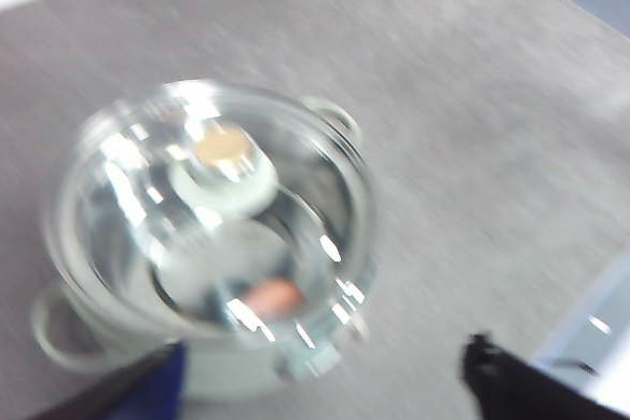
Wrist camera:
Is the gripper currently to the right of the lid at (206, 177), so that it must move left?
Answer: Yes
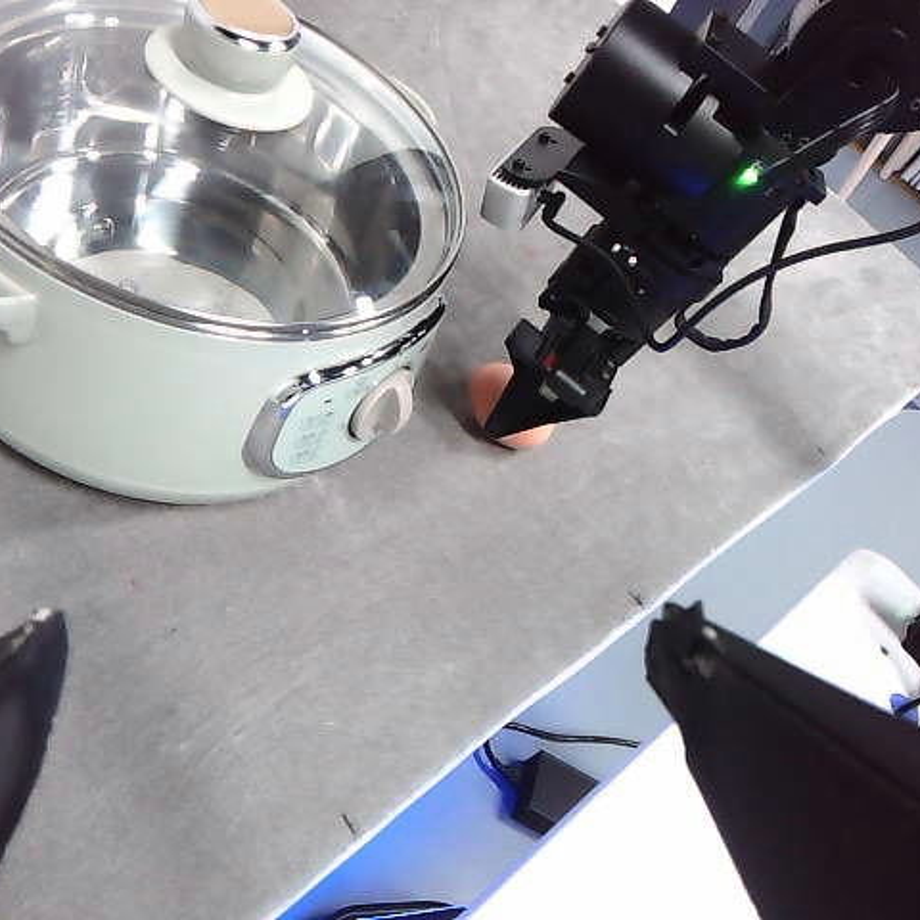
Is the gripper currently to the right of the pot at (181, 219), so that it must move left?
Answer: Yes
